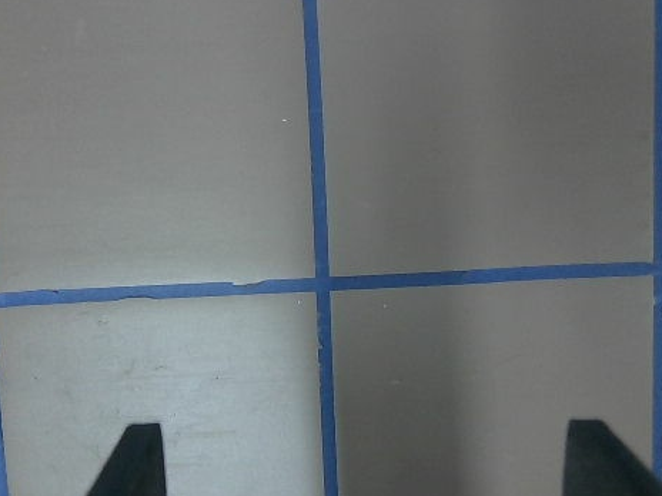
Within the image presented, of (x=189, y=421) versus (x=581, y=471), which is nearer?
(x=581, y=471)

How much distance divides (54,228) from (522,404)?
35.2 cm

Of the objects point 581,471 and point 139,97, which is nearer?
point 581,471

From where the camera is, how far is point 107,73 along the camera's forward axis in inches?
17.90

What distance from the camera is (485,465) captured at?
47.1 centimetres

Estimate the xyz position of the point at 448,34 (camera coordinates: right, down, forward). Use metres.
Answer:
(0.080, -0.146, 0.465)

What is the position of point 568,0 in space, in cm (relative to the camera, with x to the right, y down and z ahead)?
(16.2, -16.9, 46.8)

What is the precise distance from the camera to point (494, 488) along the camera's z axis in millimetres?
472

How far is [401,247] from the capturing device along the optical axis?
46.6 centimetres

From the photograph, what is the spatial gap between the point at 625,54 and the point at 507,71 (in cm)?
8.3

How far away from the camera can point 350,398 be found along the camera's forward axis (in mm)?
466

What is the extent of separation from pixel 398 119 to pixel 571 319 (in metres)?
0.187

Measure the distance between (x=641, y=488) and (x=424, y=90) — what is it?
384 millimetres

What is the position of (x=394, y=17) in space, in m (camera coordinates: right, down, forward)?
(0.043, -0.157, 0.463)

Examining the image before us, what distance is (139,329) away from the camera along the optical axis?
459 mm

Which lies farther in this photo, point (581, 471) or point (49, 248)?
point (49, 248)

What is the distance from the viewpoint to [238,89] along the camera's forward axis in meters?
0.459

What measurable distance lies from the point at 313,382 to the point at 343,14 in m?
0.256

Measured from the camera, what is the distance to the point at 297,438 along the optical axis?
0.465m

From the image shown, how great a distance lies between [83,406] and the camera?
0.458m

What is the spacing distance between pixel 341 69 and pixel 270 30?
55 millimetres
